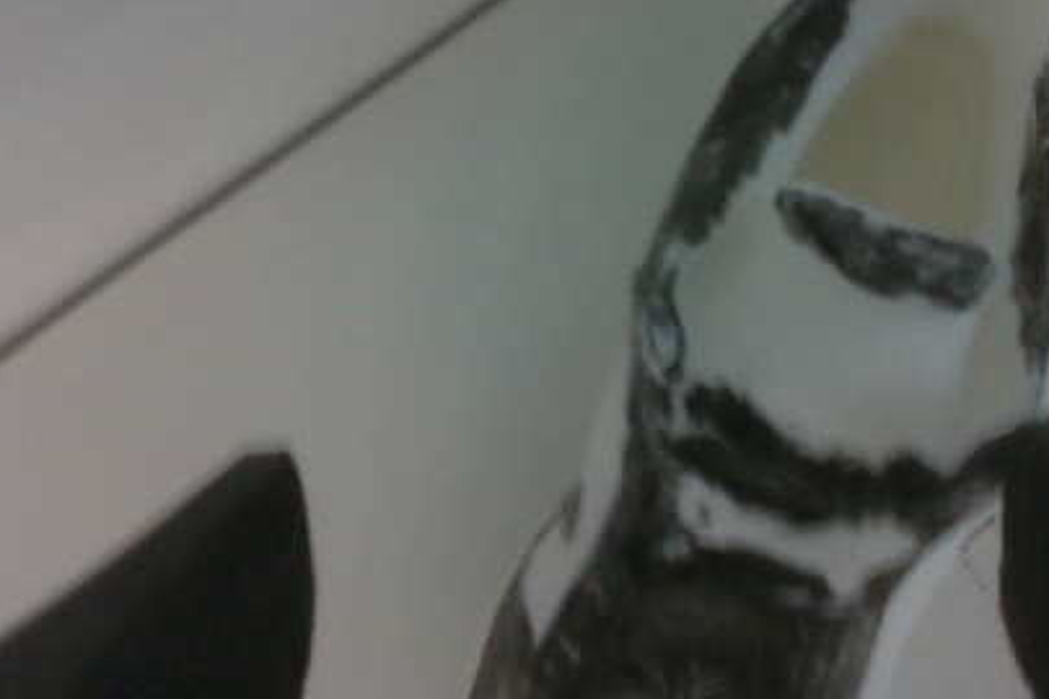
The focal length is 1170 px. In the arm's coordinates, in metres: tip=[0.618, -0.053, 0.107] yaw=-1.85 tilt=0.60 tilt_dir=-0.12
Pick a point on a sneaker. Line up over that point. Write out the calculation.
Sneaker: at (853, 286)
Where the gripper would land: (683, 516)
Offset right in the picture: about 0.021 m
Offset up in the picture: about 0.025 m
Picture right, in the arm's axes = (cos(yaw), sin(yaw)) = (cos(-1.85), sin(-1.85)) = (-0.276, -0.961)
Picture up, in the arm's axes = (-sin(yaw), cos(yaw)) = (0.961, -0.276)
Move = offset right * picture right + offset up * picture up = 0.021 * (-0.276, -0.961) + 0.025 * (0.961, -0.276) = (0.018, -0.027) m
Goal = tip + move = (0.618, -0.053) + (0.018, -0.027) = (0.636, -0.080) m
Distance to move = sqrt(0.018^2 + (-0.027)^2) = 0.032 m
Lined up to begin with (within 0.02 m)? 0.032 >= 0.02, so no
